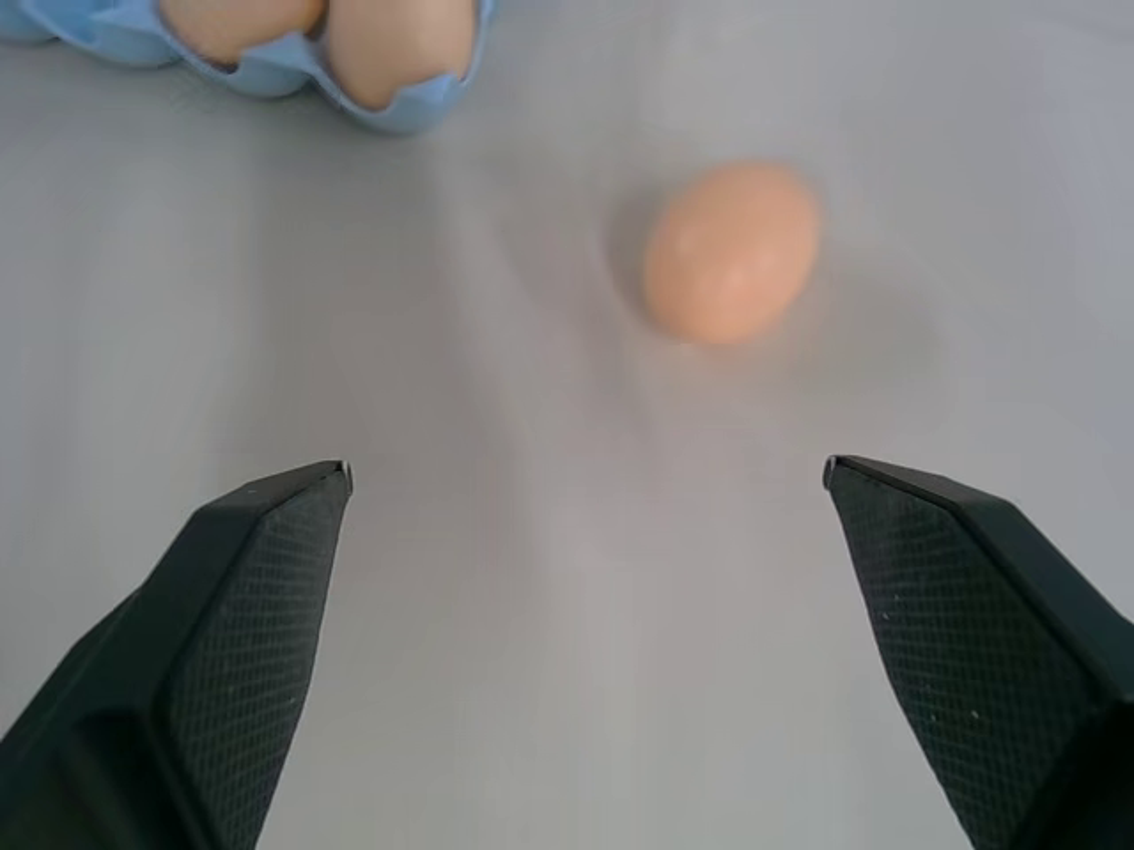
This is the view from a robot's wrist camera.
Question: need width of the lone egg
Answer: 0.048 m

